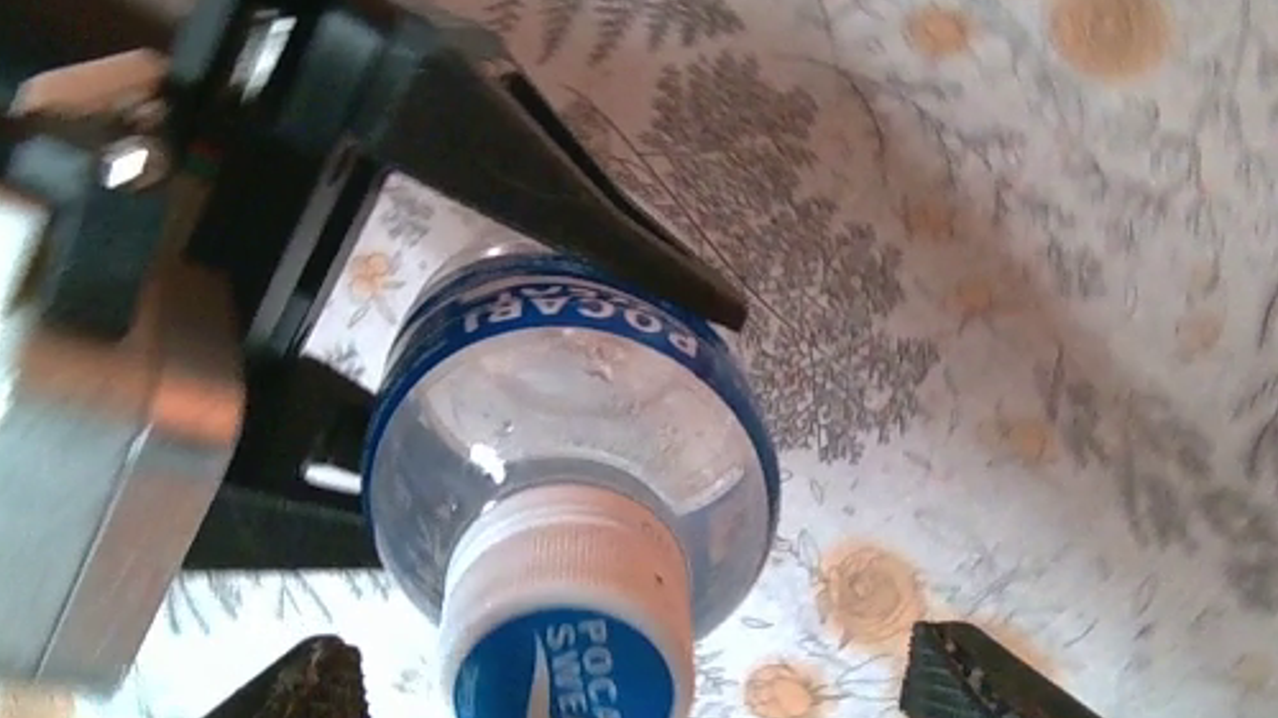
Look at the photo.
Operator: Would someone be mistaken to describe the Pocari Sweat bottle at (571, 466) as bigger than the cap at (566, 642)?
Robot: No.
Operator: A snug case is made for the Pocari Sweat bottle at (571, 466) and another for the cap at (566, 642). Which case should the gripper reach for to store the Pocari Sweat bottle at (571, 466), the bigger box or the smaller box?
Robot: The bigger box.
